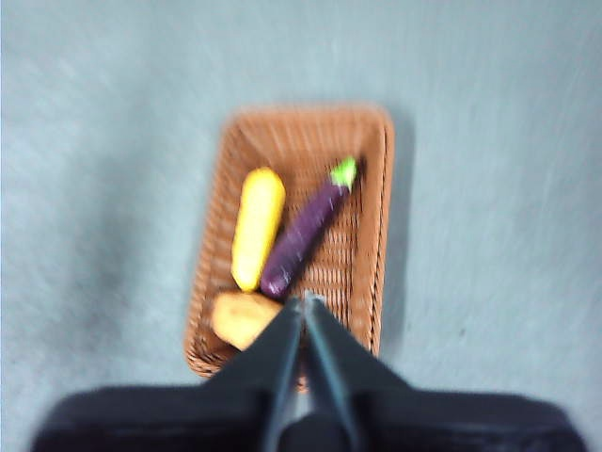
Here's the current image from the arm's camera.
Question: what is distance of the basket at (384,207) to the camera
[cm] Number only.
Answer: 42.3

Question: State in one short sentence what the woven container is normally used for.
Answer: It is normally used for holding or carrying things.

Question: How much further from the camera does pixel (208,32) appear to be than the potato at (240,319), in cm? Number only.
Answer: 20.7

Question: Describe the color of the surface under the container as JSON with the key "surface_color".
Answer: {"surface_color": "blue-grey"}

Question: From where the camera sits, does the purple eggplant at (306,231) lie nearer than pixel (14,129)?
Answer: yes

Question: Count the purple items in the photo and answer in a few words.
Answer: One purple item.

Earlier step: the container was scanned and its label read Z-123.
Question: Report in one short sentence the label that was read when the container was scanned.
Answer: The label read Z-123.

